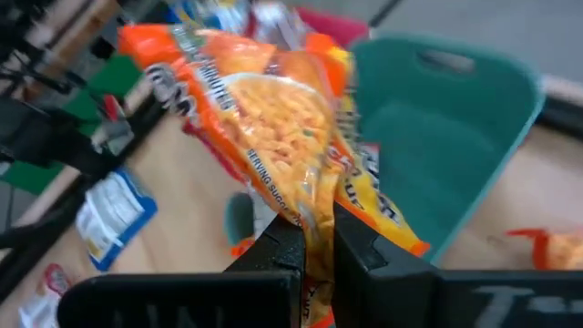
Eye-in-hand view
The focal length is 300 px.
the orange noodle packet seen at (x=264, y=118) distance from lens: 9.7 cm
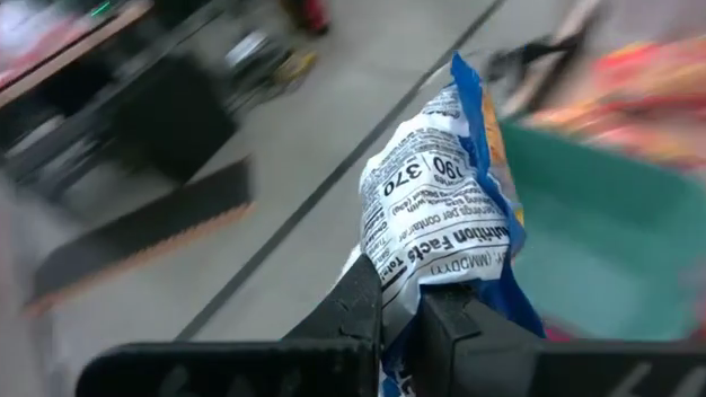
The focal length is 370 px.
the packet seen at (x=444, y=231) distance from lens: 8.3 cm
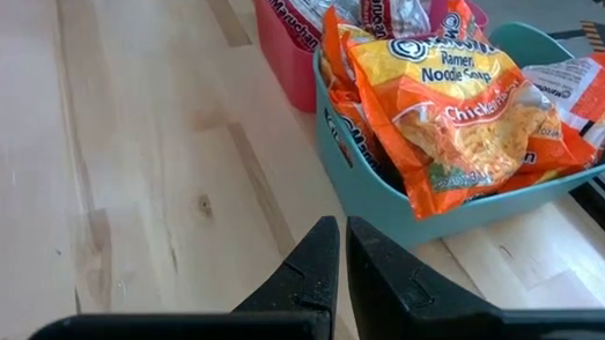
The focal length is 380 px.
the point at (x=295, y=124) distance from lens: 31.8 cm
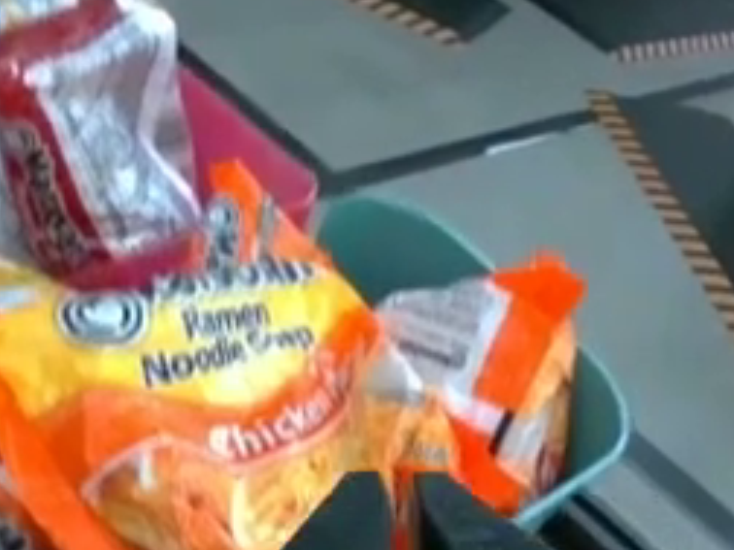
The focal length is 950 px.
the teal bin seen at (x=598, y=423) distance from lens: 31.7 cm
